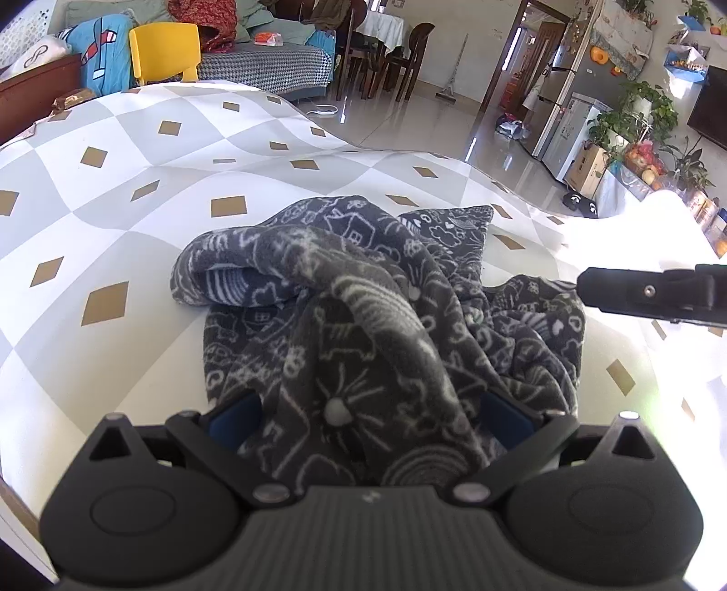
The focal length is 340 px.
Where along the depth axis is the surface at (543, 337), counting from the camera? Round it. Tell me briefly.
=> 25 centimetres.
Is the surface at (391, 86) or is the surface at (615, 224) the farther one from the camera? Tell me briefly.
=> the surface at (391, 86)
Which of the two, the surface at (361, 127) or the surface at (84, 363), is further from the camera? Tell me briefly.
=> The surface at (361, 127), by depth.
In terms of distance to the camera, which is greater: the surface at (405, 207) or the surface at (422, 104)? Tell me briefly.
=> Probably the surface at (422, 104).
